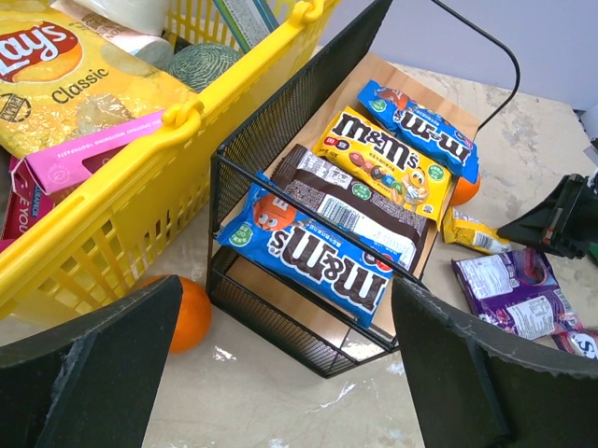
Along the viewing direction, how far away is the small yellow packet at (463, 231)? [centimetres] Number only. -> 52
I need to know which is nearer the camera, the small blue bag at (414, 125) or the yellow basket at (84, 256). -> yellow basket
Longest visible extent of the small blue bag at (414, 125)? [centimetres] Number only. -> 13
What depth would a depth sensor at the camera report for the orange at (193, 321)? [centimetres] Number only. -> 33
